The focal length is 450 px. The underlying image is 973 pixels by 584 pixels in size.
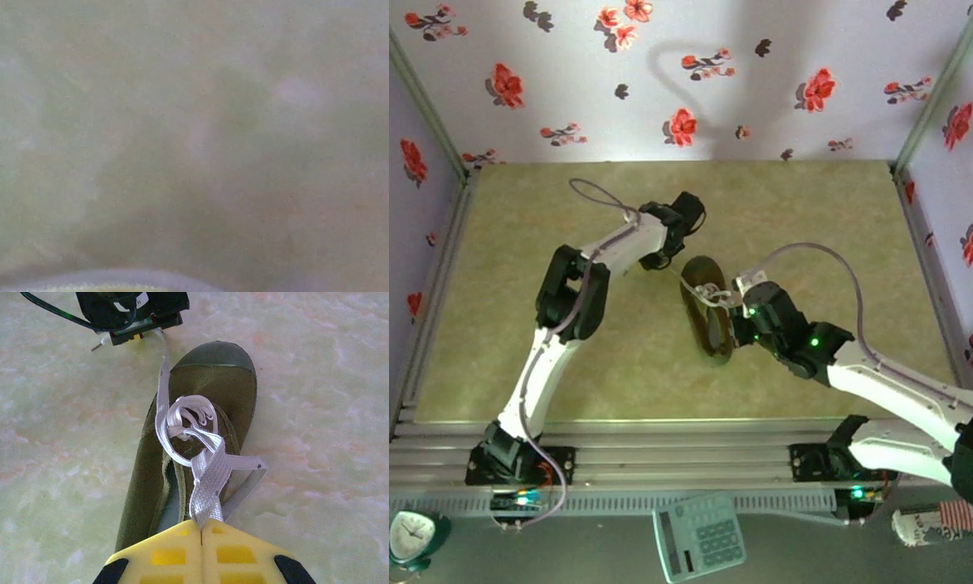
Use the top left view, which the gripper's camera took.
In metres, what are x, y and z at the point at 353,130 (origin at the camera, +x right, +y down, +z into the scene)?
(0.035, -0.003, 0.095)

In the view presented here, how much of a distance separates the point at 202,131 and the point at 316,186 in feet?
0.089

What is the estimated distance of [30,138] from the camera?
0.101 meters

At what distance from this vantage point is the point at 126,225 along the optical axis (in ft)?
0.323

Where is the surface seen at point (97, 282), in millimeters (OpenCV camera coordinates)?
(-20, 29, 98)

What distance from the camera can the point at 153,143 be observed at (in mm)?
99

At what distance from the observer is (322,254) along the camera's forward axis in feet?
0.309

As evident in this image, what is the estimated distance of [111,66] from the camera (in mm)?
100

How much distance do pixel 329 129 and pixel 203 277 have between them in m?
0.042

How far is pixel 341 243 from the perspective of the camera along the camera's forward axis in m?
0.094

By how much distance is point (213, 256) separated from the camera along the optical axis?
9.6 cm

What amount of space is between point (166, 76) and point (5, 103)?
3.5 centimetres

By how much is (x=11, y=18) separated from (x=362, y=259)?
0.092 meters

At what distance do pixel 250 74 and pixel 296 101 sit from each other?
12 mm

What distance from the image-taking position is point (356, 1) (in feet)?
0.315

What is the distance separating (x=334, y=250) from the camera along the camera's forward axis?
0.309 feet

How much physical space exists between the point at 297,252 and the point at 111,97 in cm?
5.2

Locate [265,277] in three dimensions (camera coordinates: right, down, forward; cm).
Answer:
(1.5, 2.8, 9.5)
